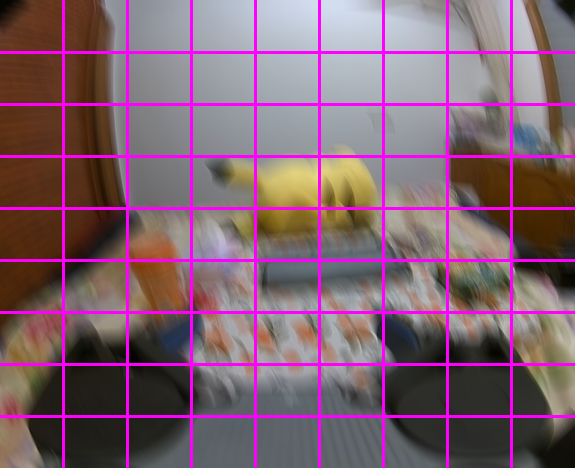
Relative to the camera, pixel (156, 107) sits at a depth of 154 centimetres.
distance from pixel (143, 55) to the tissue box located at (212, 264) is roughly 193 centimetres
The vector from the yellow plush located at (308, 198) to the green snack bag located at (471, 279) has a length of 50 centimetres.
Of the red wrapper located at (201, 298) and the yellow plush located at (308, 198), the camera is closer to the red wrapper.
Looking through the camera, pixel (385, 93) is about 160 centimetres away.
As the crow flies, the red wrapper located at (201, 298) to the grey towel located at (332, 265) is 27 centimetres.
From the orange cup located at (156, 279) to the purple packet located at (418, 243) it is 56 centimetres.
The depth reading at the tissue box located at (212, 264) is 49 centimetres.
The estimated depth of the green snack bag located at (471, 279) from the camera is 40 centimetres.
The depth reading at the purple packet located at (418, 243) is 60 centimetres.
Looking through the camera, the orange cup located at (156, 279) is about 36 centimetres away.
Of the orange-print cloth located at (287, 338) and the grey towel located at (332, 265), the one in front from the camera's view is the orange-print cloth.
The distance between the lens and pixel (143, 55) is 136 centimetres.
